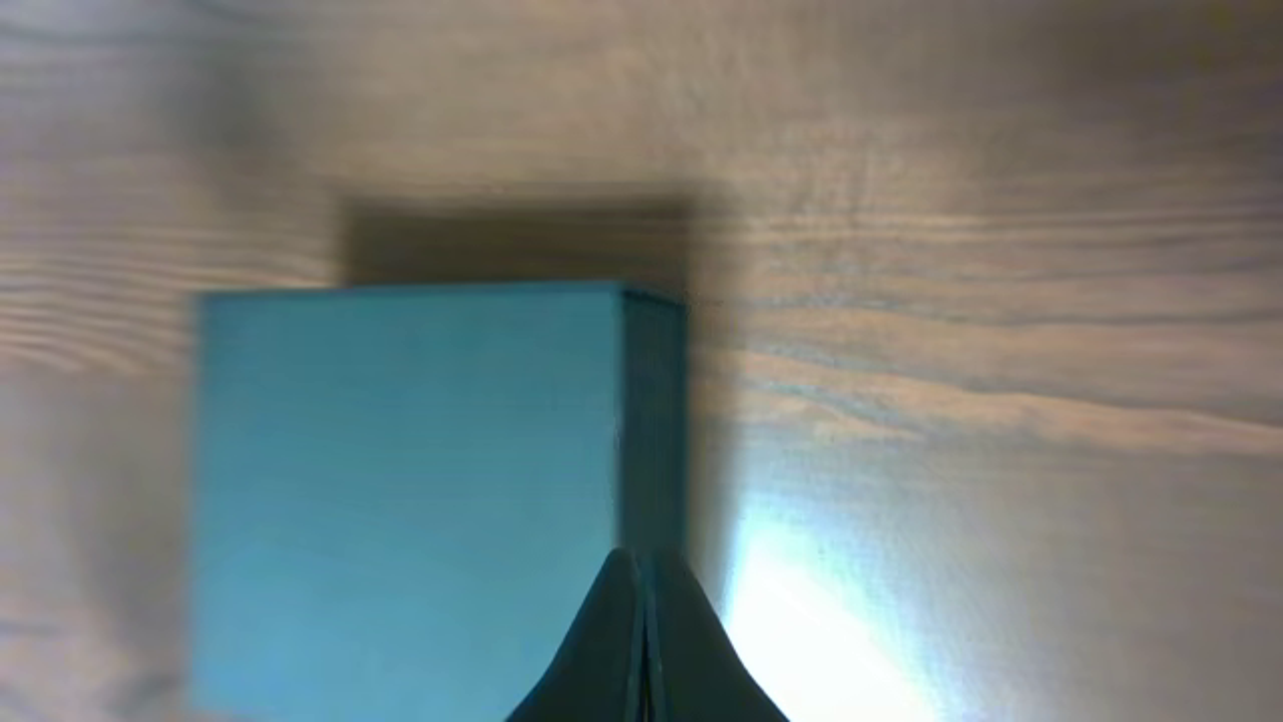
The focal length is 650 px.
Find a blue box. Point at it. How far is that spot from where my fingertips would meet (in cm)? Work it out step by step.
Where the fingertips would meet: at (634, 597), depth ≈ 9.5 cm
Blue box: at (444, 422), depth ≈ 23.5 cm
Forward = object depth - fingertip depth = 23.5 - 9.5 = 14.0 cm
Right of the fingertips ≈ -6.9 cm
Down from the fingertips ≈ -1.2 cm
Distance = √(forward² + right² + down²) = √(14.0² + (-6.9)² + (-1.2)²) = 15.7 cm
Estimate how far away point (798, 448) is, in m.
0.272
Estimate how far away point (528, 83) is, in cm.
31.4
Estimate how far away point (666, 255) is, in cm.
29.0
